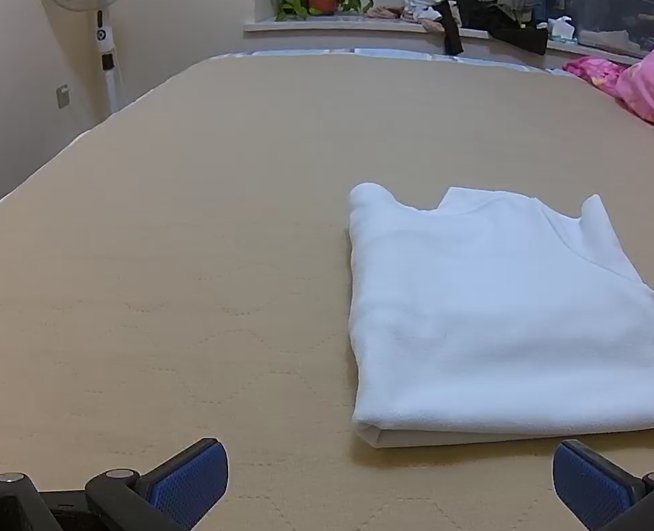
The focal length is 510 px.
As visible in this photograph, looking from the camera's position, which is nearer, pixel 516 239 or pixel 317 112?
pixel 516 239

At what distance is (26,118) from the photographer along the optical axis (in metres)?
1.702

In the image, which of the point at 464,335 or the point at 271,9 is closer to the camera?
the point at 464,335

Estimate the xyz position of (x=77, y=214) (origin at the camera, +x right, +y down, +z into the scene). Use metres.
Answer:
(-0.313, -0.069, 0.575)

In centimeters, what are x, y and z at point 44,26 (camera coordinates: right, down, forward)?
(-119.0, -100.0, 166.9)

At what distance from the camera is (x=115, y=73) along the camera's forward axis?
6.375 feet

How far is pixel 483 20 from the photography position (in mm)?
1916

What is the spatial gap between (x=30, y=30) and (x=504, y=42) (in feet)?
6.409

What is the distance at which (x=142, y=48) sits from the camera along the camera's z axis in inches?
79.23

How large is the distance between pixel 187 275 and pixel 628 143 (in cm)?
85.8

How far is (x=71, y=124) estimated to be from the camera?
1990mm

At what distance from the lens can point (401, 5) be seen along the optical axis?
7.110 feet

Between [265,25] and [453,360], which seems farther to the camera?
[265,25]

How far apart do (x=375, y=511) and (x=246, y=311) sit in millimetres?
202

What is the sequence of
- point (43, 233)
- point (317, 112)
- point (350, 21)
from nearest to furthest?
point (43, 233) → point (317, 112) → point (350, 21)

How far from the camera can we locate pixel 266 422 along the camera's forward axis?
0.295 m

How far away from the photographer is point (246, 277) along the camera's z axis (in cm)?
43.7

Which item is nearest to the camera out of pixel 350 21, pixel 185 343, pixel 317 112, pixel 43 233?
pixel 185 343

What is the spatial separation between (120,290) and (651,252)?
21.62 inches

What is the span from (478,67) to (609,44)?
103.6 centimetres

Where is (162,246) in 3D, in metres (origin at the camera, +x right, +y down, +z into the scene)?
(-0.166, -0.021, 0.492)

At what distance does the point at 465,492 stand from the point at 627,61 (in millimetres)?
2230

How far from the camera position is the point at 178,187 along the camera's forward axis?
0.618 meters
